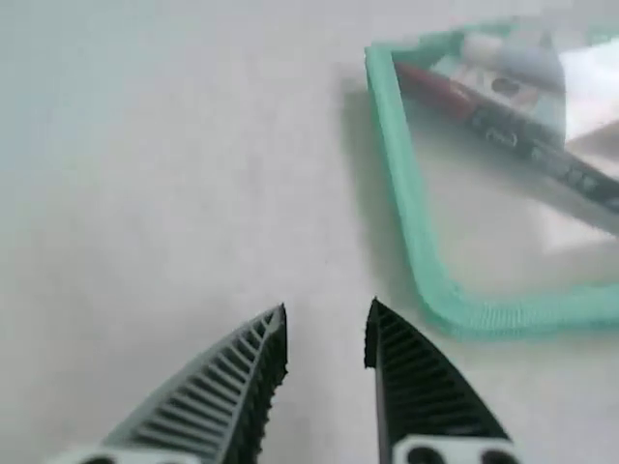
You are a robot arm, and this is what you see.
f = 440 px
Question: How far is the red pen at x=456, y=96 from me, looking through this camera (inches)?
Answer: about 8.9 in

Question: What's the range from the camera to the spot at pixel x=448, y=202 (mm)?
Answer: about 217 mm

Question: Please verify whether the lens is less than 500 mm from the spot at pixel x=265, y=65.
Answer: yes

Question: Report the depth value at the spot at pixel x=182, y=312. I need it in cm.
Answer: about 20.0 cm

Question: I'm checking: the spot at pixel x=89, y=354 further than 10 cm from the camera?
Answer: yes

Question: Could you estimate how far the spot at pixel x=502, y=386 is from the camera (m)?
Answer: about 0.177 m

